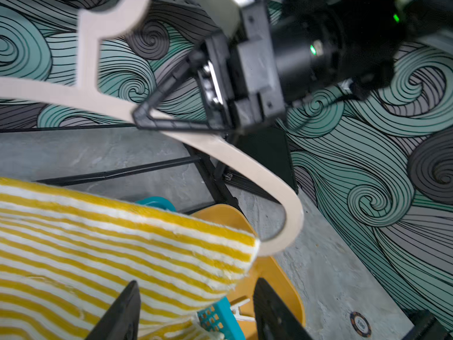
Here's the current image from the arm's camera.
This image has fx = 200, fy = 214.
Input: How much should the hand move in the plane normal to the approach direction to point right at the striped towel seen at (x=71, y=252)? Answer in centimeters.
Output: left by 11.9, down by 6.0
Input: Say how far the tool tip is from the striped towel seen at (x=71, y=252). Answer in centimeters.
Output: 15.3
